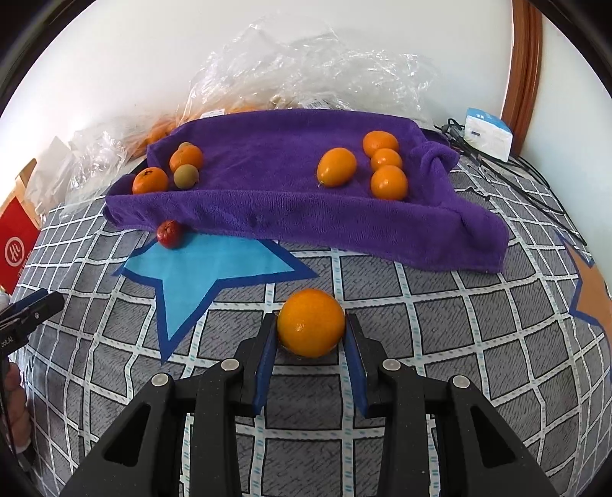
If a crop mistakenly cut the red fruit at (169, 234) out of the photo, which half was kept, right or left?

right

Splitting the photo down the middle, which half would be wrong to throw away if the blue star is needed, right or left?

left

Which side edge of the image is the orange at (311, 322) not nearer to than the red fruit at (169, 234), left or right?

left

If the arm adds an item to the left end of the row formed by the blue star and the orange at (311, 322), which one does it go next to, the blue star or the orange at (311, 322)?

the blue star

